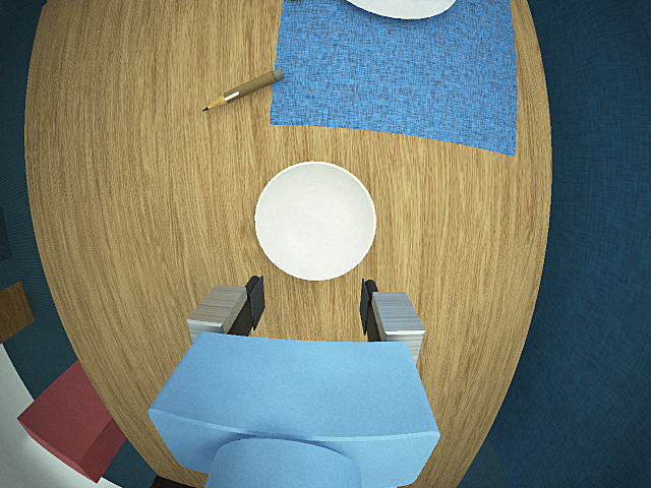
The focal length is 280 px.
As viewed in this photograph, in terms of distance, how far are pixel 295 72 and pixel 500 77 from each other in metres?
0.329

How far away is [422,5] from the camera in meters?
0.298

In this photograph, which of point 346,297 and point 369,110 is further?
point 346,297

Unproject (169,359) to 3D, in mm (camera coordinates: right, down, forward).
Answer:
(-344, 254, 509)

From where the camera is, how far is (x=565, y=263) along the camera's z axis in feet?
1.864

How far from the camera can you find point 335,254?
411 millimetres

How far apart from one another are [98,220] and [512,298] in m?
0.823

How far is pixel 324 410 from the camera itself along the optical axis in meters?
0.068

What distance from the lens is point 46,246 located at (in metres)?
0.457

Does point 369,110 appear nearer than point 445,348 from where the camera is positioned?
Yes

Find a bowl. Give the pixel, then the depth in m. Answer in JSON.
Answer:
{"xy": [315, 221], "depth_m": 0.408}

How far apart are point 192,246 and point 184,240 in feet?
0.060

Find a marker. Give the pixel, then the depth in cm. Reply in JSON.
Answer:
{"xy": [248, 87], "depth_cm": 34.4}

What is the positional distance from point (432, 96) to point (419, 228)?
204 mm

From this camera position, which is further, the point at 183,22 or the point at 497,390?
the point at 497,390

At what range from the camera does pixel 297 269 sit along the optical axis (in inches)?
15.81

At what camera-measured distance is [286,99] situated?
36.3 centimetres

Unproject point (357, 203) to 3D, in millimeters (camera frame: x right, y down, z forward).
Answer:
(45, -56, 385)

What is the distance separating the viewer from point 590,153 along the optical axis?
427mm
